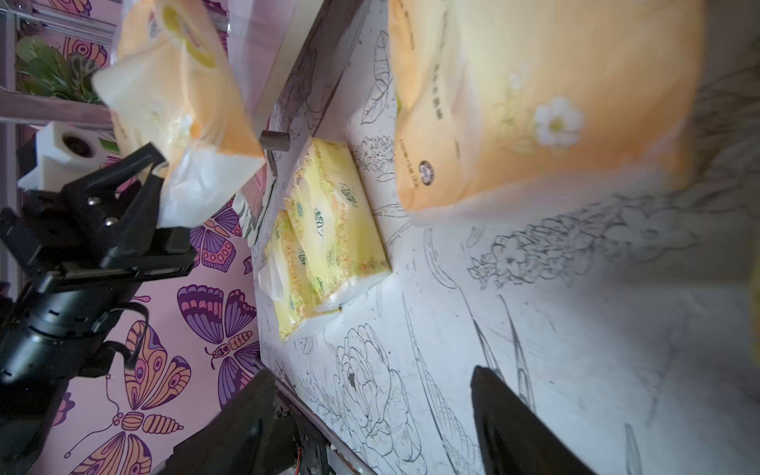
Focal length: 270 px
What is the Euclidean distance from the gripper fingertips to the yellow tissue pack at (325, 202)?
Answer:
About 15.4 centimetres.
